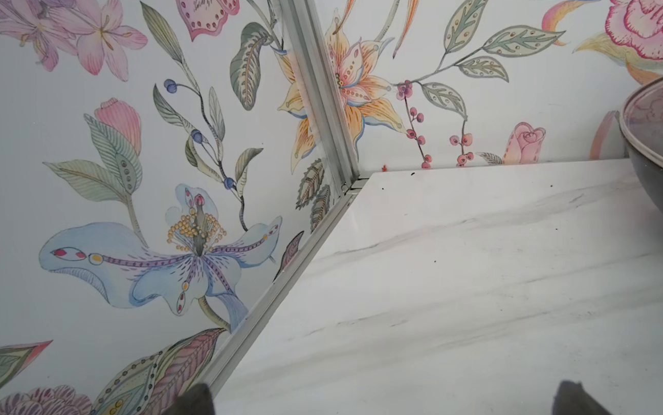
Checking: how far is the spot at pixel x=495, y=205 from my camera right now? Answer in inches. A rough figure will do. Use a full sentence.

The distance between the lens and the spot at pixel x=495, y=205 is 14 inches.

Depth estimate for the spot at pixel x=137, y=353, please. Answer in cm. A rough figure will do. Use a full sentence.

Measured from the camera, the spot at pixel x=137, y=353 is 32 centimetres away.

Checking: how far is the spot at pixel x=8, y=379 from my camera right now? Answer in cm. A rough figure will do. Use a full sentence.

The spot at pixel x=8, y=379 has a depth from the camera of 26 centimetres.

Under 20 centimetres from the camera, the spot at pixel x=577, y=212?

No

